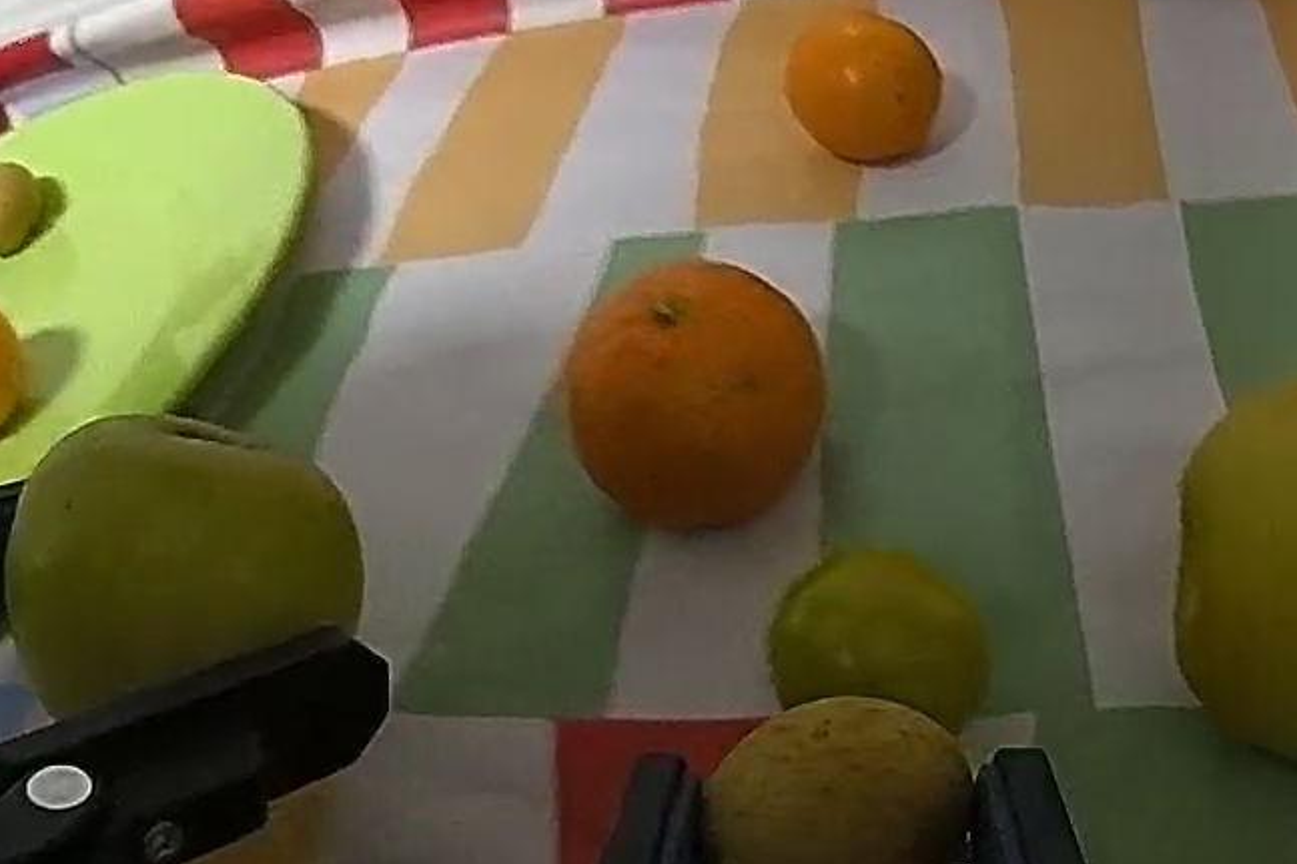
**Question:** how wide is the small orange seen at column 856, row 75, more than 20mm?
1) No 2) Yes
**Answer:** 2

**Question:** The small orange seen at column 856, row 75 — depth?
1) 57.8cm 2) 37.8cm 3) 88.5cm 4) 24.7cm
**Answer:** 4

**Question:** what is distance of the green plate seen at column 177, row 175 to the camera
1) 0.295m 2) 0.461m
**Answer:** 1

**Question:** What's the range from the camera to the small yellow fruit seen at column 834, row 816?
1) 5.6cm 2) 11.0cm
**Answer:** 2

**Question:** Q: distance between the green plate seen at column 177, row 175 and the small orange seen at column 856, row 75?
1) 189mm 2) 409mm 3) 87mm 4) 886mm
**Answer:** 1

